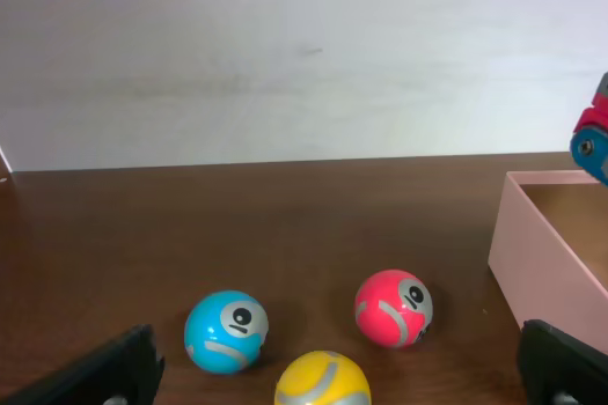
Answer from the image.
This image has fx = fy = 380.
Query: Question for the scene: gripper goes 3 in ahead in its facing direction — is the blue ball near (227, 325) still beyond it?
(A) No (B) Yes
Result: B
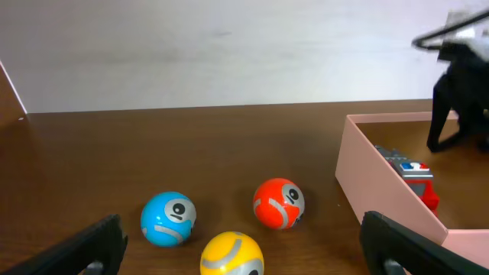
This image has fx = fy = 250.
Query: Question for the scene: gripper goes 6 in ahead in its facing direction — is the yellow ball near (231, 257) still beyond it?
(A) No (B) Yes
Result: A
